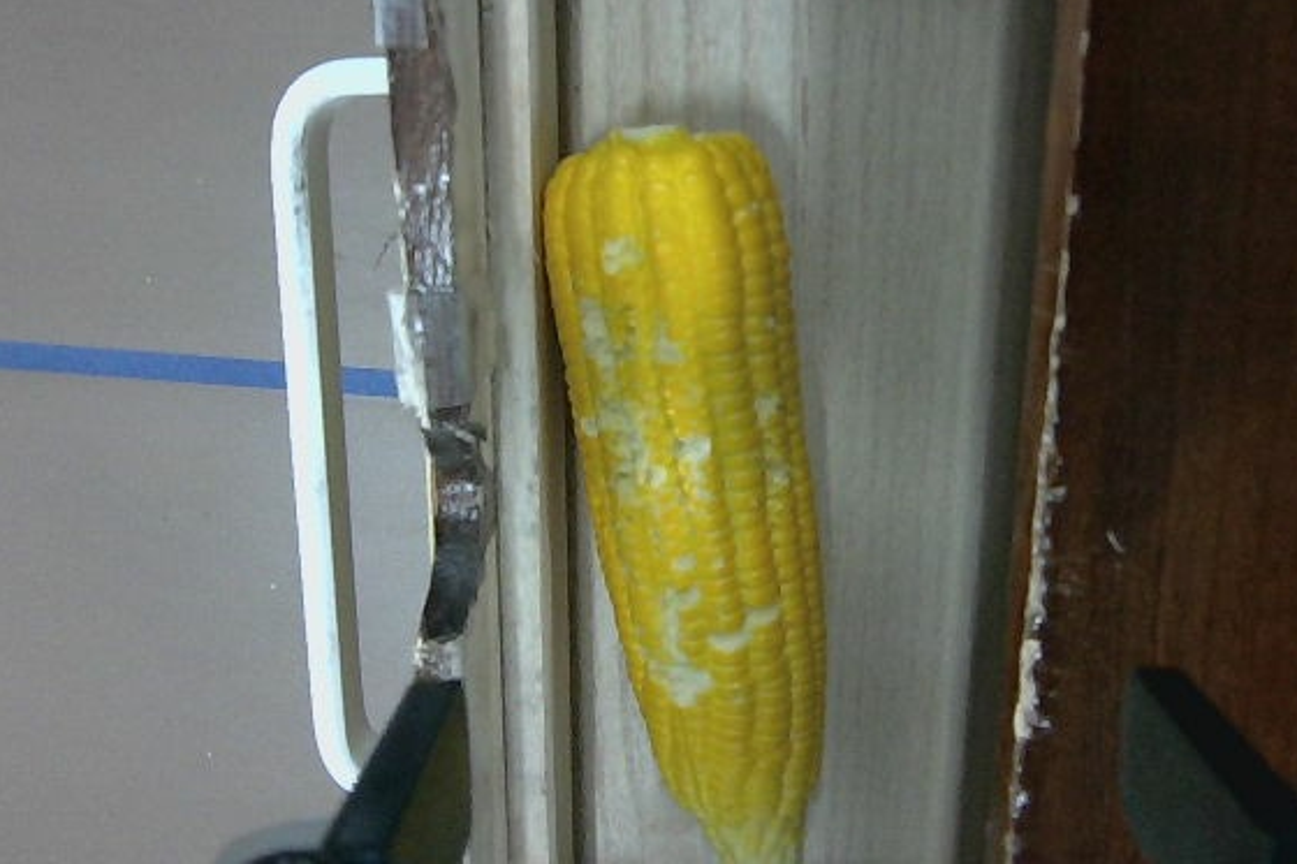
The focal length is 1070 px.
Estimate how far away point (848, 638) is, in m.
0.274
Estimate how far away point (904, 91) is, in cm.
24.6
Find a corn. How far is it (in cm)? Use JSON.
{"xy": [663, 232], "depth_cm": 20.0}
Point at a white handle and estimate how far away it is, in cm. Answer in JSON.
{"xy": [355, 77], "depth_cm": 21.1}
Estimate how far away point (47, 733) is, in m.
0.404
